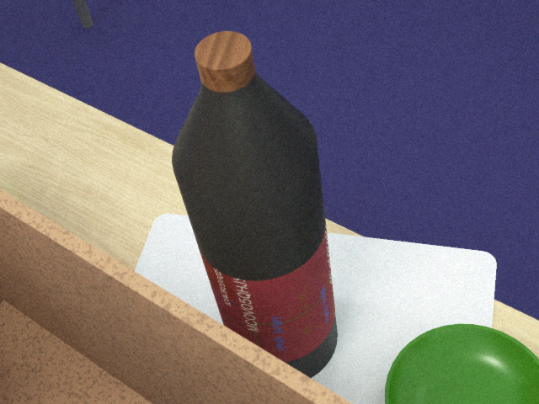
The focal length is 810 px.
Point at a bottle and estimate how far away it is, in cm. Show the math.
Position in the image: (258, 207)
Edges: (187, 213), (323, 198)
Size in pixels = sqrt((323 - 187)**2 + (213 - 198)**2) = 137 px
Actual size ~ 8.4 cm
Distance = focal length * actual size / size in pixels = 810 * 8.4 / 137 = 49.7 cm
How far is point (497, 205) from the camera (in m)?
1.527
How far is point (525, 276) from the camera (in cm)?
142.7
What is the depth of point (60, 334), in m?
0.673
